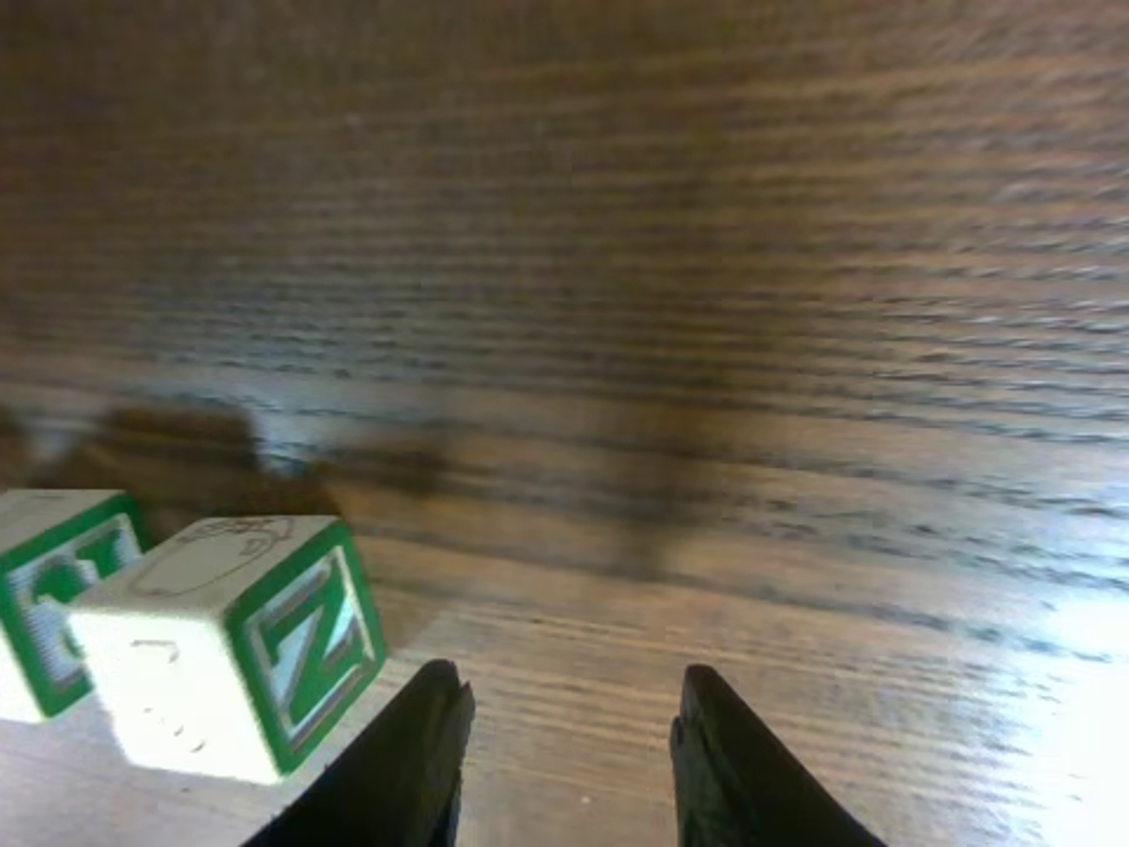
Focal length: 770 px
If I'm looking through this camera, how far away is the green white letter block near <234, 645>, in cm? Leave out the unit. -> 10.2
